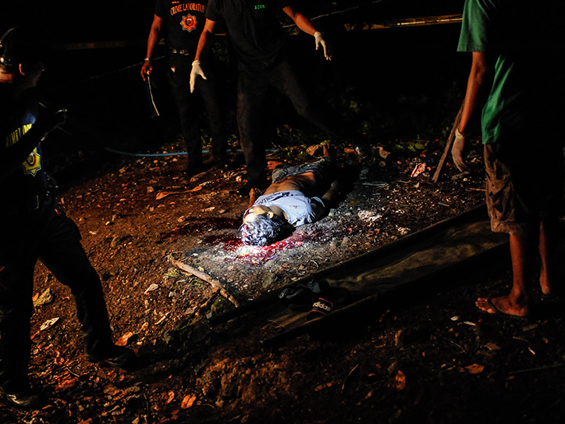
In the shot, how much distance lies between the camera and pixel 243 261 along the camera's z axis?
15.5 feet

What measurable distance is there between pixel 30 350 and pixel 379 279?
2565 millimetres

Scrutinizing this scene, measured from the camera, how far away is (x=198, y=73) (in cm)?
581

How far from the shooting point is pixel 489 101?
312 cm

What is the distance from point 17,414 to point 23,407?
6cm

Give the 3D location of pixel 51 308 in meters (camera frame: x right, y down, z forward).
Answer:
(-2.03, 0.84, 5.07)

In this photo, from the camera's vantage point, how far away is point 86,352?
4079mm

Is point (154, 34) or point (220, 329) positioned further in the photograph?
point (154, 34)

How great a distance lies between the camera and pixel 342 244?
4.76 metres

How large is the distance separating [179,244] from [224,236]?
1.39ft

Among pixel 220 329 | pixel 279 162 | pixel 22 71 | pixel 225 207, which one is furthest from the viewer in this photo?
pixel 279 162

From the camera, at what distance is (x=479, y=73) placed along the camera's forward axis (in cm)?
294

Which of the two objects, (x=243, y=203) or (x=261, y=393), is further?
(x=243, y=203)

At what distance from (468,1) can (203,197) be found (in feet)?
12.8

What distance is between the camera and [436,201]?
17.0 ft

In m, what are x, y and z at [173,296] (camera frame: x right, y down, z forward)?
(-0.86, 0.66, 4.57)

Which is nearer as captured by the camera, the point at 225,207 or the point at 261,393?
the point at 261,393

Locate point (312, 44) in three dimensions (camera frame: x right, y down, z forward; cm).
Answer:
(40, -221, 767)

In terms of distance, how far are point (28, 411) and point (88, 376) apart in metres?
0.50

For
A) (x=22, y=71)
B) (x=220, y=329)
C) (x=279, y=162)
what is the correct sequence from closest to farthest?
(x=22, y=71) → (x=220, y=329) → (x=279, y=162)

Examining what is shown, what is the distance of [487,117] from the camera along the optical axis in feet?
10.3

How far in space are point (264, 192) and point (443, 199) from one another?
5.70 ft

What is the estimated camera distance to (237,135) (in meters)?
8.47
